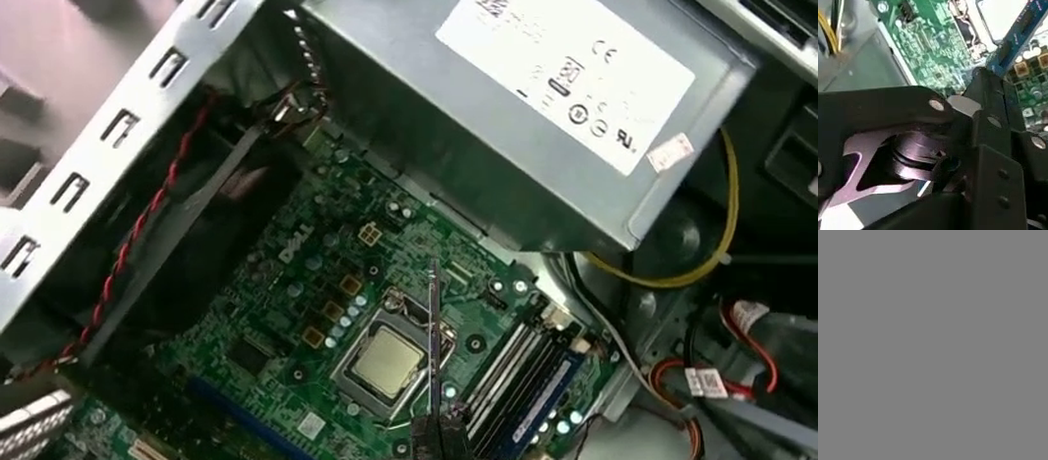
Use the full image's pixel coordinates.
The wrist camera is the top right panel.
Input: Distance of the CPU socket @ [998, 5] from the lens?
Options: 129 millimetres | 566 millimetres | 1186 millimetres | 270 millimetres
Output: 270 millimetres
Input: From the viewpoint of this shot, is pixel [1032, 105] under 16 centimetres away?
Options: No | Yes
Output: No
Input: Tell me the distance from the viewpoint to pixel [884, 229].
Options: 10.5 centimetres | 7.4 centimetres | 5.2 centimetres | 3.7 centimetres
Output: 7.4 centimetres
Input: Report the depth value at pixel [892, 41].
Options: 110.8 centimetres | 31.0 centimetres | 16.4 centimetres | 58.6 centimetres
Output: 31.0 centimetres
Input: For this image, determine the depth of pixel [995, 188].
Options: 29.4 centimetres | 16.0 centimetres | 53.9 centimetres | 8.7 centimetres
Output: 8.7 centimetres
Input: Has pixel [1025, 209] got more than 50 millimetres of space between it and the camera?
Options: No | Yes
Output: Yes
